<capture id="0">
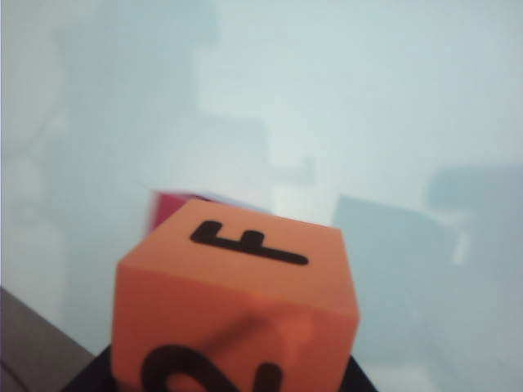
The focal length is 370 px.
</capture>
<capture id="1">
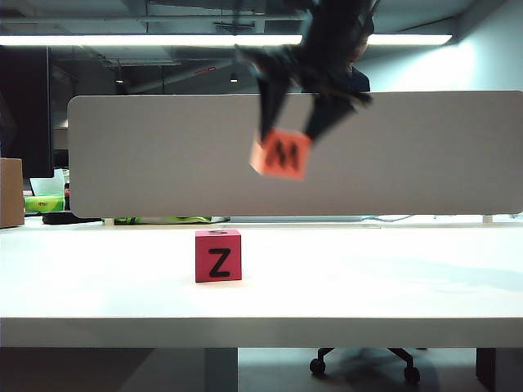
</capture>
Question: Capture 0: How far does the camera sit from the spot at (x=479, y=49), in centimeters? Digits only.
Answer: 22.3

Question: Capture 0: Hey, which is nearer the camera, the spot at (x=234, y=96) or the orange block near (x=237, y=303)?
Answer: orange block near (x=237, y=303)

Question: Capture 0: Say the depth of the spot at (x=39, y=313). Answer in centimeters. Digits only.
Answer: 30.3

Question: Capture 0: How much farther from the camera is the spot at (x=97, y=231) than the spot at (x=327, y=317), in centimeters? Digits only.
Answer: 21.3

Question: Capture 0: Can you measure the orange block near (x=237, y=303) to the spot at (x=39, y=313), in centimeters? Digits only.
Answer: 29.7

